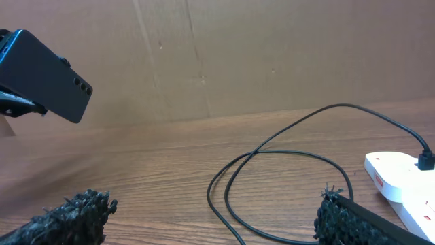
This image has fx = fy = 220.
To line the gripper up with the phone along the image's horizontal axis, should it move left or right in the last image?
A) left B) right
A
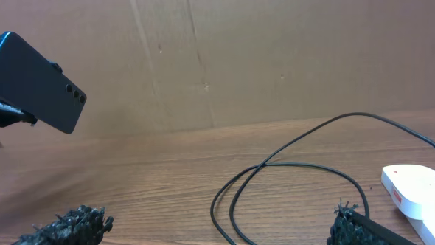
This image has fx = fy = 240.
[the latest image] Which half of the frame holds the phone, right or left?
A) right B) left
B
